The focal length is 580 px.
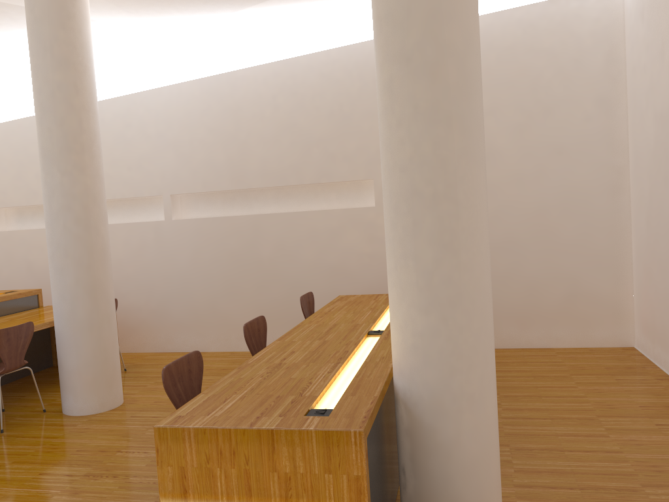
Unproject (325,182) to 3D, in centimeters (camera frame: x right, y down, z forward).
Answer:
(-9, -66, 559)

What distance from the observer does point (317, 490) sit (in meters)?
1.94

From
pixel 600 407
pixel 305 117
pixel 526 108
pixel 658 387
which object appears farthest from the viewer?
pixel 305 117

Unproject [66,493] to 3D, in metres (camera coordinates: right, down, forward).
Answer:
(-1.36, 1.23, 2.93)

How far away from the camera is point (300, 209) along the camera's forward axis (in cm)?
589

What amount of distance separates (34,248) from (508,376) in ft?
16.7

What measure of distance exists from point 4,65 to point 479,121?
20.0 ft

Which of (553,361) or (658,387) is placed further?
(553,361)

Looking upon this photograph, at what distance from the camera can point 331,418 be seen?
202 cm

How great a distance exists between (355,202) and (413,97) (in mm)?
3565

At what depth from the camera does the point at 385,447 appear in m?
2.41

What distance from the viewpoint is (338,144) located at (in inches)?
218

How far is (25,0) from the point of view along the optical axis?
4.06m

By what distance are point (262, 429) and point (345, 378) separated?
680mm

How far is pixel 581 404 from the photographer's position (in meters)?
3.74

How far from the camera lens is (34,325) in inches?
181

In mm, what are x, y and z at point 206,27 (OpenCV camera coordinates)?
(-1253, -2184, 5656)

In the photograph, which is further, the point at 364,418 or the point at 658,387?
the point at 658,387

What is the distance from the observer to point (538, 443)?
3.18 m

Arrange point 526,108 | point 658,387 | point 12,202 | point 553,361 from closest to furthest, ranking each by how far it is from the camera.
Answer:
point 658,387 < point 553,361 < point 526,108 < point 12,202

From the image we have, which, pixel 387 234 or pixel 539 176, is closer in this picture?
pixel 387 234

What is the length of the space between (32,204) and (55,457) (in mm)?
3752

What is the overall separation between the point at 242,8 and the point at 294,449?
4375 millimetres
